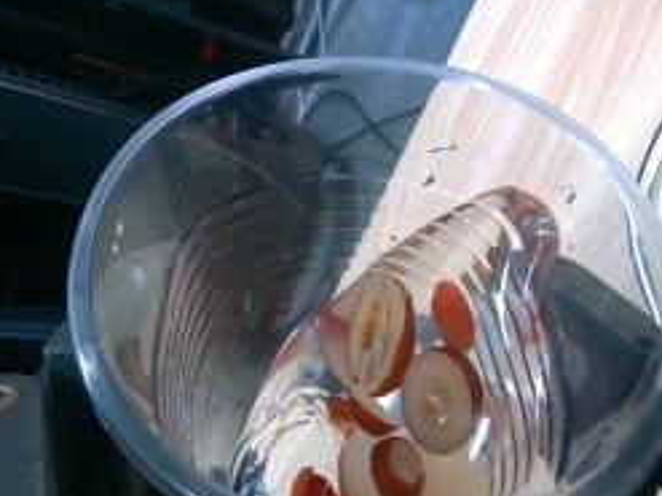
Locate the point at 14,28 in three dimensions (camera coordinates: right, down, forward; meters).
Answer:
(-0.954, -0.664, 1.691)

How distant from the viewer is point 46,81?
1.776 metres

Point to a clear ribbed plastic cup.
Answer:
(381, 315)

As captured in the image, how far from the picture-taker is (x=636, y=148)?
0.939 ft

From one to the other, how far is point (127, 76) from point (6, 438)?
1.978 meters

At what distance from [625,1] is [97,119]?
43.93 inches

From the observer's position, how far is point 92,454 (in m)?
0.075

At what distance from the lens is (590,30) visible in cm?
31.9

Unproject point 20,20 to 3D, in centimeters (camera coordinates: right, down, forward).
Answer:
(-93.5, -68.6, 168.7)

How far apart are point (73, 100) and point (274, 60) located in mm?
516

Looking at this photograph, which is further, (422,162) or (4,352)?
(4,352)

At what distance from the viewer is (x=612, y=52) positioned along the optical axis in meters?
0.306

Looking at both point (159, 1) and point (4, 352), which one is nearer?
point (4, 352)

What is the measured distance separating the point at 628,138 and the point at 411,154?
193 mm

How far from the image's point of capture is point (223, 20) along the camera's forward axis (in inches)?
75.65

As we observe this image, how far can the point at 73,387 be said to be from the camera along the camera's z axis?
0.074m

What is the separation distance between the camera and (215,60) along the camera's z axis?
181.1 centimetres

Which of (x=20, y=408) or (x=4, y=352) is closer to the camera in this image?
(x=20, y=408)
